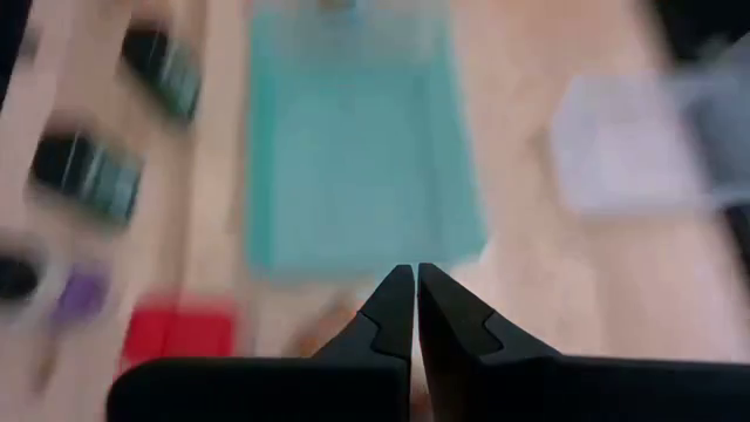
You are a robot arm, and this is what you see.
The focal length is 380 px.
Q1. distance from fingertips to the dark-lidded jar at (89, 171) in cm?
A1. 28.1cm

